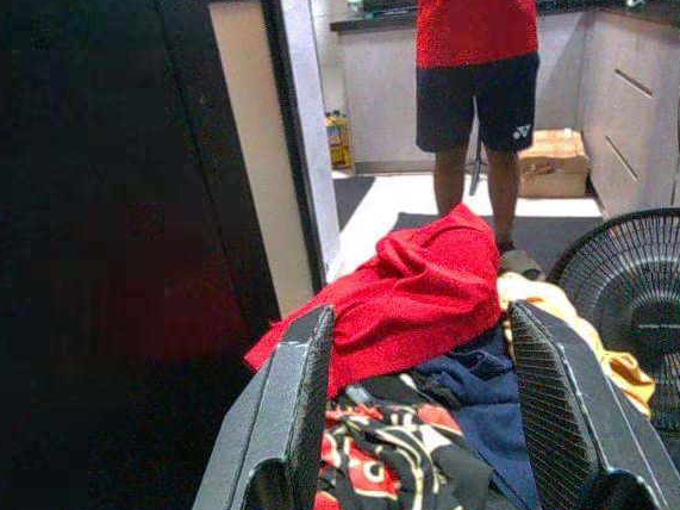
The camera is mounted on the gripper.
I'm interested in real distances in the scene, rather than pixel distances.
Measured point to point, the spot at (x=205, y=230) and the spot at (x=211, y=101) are 0.147 m apart.
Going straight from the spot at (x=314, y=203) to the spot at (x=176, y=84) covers 0.905 m.
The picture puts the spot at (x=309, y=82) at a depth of 1.337 m.
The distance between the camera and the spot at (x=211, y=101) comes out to 0.557 m.
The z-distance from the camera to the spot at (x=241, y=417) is 0.076 m.
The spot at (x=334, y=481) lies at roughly 0.380 m from the camera.
